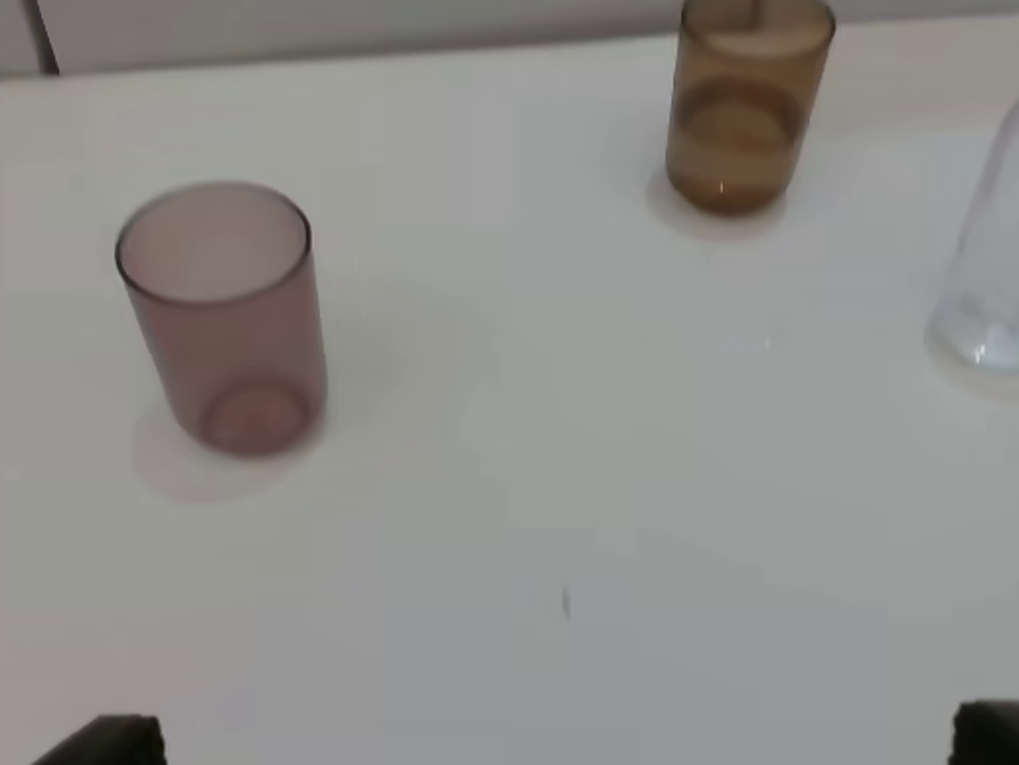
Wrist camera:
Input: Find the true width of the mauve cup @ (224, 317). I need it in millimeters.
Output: Roughly 63 mm.
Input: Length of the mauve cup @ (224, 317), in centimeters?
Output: Roughly 10.5 cm.
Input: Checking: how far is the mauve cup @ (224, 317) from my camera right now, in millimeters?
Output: Roughly 408 mm.
